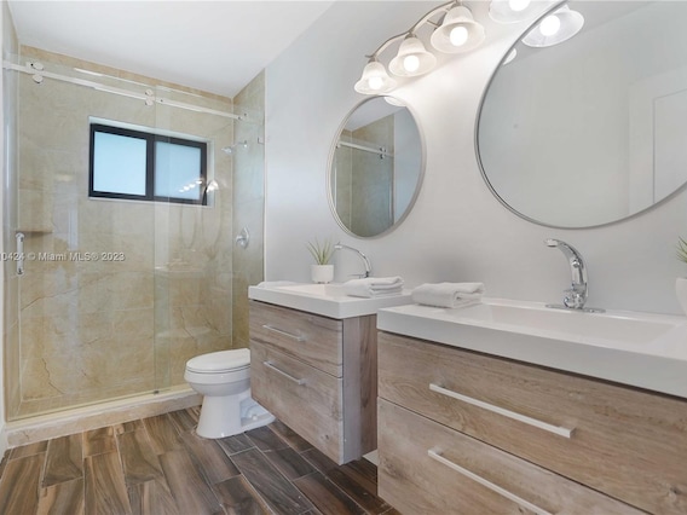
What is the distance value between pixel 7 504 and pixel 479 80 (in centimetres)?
254

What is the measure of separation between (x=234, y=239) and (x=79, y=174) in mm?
1125

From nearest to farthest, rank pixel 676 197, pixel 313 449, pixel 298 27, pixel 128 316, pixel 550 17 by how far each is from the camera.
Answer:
pixel 676 197
pixel 550 17
pixel 313 449
pixel 298 27
pixel 128 316

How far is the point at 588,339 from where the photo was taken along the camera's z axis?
2.27 ft

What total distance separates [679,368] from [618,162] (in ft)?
2.31

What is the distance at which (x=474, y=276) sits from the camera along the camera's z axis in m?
1.35

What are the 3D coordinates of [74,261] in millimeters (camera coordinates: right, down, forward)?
(-1843, 28, 2559)

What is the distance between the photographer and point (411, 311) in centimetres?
107

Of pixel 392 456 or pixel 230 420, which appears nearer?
pixel 392 456

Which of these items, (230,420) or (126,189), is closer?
(230,420)

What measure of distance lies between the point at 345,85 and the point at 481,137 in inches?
38.8

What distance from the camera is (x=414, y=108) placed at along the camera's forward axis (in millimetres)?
1597

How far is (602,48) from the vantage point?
105 cm

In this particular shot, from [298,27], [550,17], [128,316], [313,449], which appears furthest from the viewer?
[128,316]

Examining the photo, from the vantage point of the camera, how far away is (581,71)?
1097 mm

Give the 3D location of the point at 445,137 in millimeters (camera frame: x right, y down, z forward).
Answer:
(418, -491, 1460)

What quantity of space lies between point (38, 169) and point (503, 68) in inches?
111

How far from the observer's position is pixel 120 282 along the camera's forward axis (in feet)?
8.93

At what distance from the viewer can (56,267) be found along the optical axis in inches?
98.5

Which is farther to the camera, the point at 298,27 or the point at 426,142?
the point at 298,27

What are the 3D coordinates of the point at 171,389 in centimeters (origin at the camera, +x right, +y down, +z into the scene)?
(-121, 93, 260)

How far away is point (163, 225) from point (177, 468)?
1.69 meters

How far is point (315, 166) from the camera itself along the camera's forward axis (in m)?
2.25
